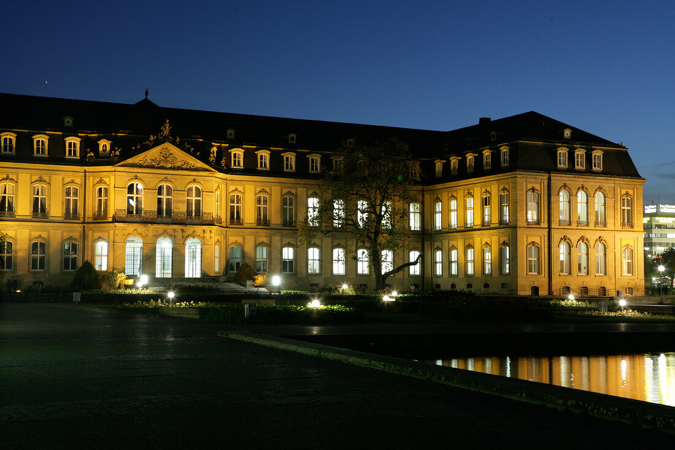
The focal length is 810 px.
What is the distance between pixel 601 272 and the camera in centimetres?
6341

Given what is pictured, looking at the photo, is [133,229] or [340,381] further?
[133,229]

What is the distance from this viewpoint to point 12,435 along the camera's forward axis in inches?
324

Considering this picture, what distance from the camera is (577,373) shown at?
49.5ft

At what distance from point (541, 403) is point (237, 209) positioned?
57.3 metres

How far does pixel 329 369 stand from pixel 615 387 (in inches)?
188

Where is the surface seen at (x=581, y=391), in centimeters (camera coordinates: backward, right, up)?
(-1030, 311, -212)

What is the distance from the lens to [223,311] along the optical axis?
27.3 m

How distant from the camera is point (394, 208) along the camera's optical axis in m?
51.3

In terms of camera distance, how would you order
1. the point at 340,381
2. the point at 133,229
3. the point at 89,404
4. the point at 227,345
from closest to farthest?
the point at 89,404, the point at 340,381, the point at 227,345, the point at 133,229

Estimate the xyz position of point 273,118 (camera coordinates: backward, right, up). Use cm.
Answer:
(-7131, -560, 942)

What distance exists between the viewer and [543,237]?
61750mm

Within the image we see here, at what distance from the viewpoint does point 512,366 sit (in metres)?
16.0

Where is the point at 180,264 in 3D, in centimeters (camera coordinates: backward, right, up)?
(-6038, -1176, -293)

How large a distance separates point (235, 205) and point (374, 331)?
44.9m

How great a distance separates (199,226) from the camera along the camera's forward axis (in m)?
60.8

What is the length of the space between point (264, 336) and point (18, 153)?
47.6 metres

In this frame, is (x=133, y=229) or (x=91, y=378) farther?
(x=133, y=229)

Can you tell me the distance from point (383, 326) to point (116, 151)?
132 feet

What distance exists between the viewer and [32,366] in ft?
46.2

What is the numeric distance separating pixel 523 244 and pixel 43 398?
175 ft

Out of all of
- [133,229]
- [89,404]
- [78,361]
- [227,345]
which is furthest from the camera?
[133,229]

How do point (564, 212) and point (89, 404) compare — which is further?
point (564, 212)
